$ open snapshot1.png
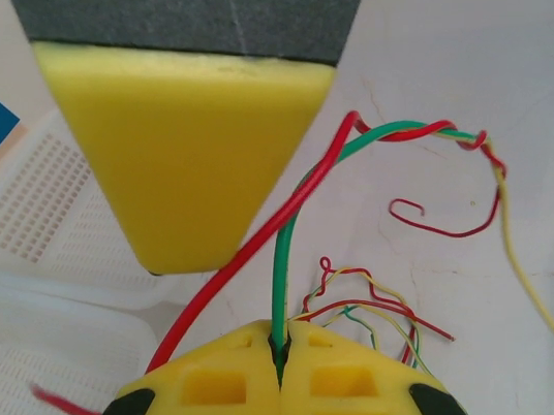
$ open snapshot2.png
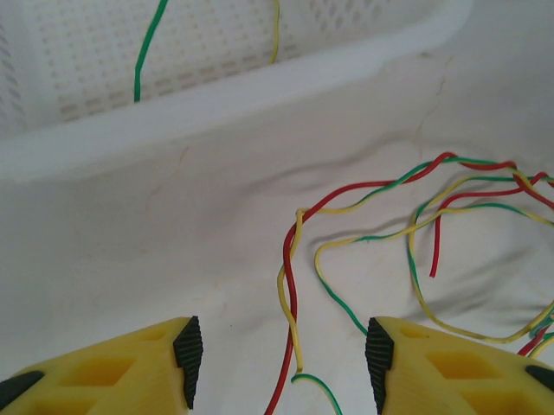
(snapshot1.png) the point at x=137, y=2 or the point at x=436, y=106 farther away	the point at x=436, y=106
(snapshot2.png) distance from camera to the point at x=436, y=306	8.4 inches
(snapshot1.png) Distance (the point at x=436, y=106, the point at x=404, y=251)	7.1 inches
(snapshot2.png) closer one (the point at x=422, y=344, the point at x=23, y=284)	the point at x=422, y=344
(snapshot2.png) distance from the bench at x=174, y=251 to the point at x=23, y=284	3.5 inches
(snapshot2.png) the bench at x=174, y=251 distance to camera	8.3 inches
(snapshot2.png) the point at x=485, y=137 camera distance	9.8 inches
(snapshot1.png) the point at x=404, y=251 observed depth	14.5 inches
